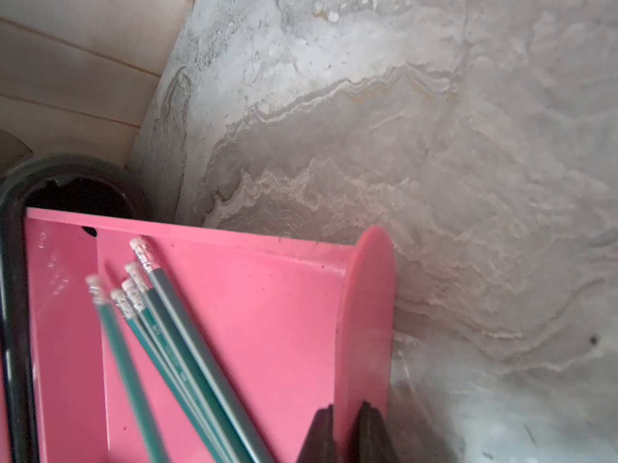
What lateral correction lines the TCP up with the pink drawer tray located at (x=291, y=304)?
Left: 2.6 centimetres

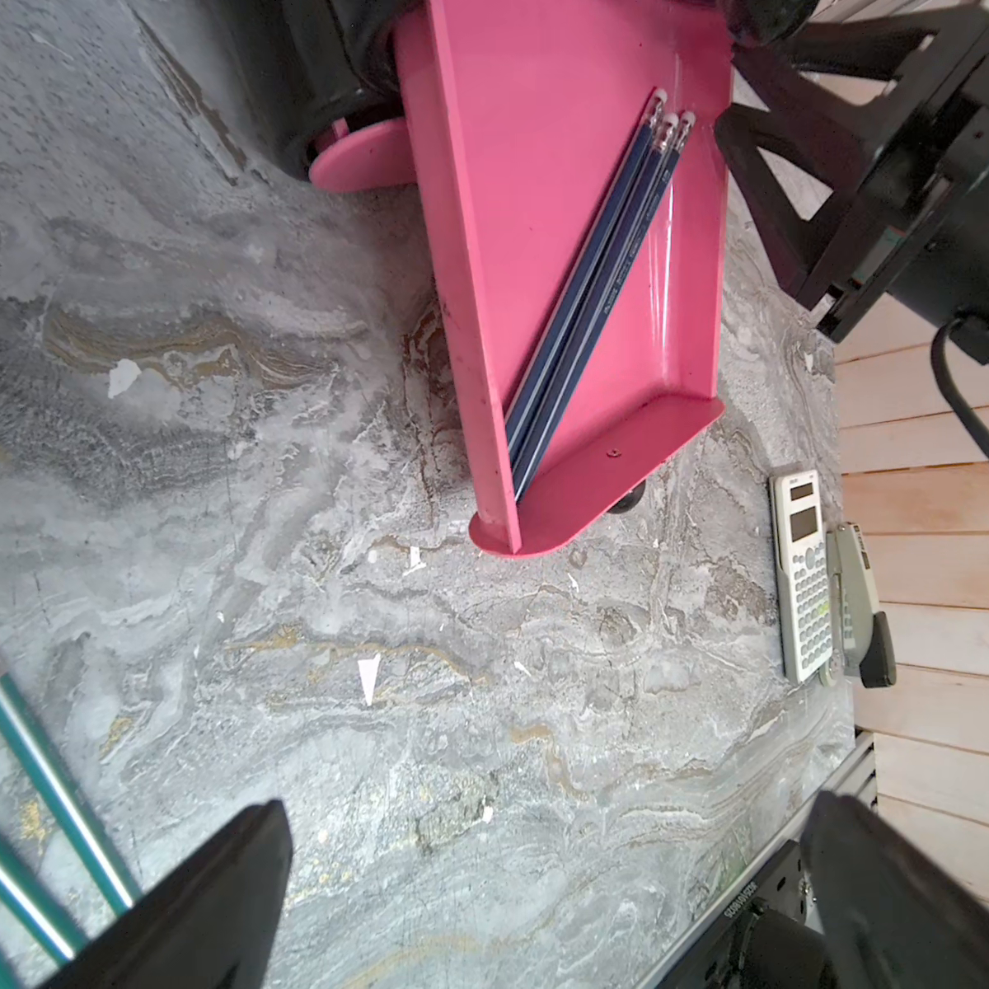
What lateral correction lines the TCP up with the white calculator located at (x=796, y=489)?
Right: 21.7 centimetres

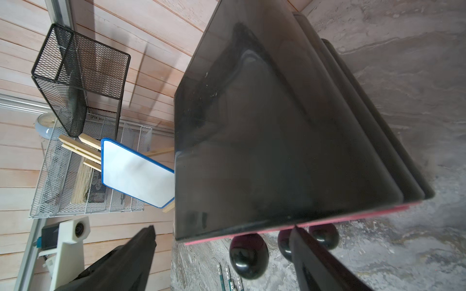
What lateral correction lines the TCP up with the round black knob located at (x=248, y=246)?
Right: 1.8 centimetres

